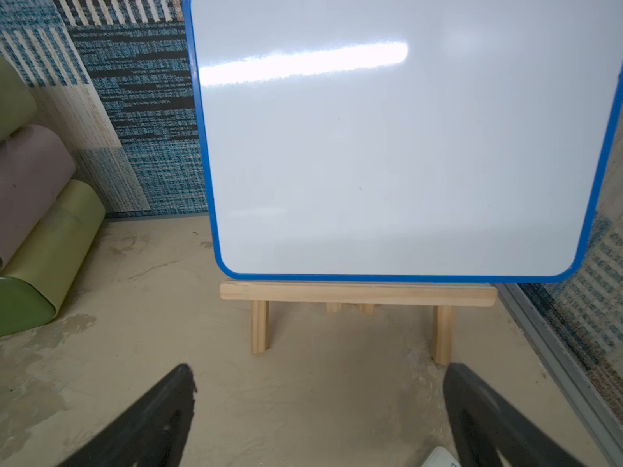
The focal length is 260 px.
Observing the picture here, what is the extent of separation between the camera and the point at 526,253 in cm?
20.4

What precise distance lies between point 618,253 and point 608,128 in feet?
0.438

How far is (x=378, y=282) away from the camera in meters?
0.222

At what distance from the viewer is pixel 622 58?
0.530 feet

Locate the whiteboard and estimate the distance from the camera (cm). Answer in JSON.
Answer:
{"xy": [396, 162], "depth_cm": 19.5}

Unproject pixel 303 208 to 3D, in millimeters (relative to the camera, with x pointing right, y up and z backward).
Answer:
(-6, 19, -213)

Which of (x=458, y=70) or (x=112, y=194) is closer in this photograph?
(x=458, y=70)

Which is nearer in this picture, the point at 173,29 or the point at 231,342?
the point at 231,342

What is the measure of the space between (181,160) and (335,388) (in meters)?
0.399

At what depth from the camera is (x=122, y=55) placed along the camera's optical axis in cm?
36.0

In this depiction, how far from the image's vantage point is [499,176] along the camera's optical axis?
0.624 ft

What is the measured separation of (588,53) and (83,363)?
48.9 cm

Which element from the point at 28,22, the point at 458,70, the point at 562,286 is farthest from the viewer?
the point at 28,22

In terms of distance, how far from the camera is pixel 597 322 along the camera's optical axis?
0.259 m

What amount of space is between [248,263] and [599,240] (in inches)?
13.54

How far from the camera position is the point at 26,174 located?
0.305 metres

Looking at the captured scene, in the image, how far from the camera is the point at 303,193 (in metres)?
0.210

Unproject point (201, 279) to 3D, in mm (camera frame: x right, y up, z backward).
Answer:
(-145, -56, -353)
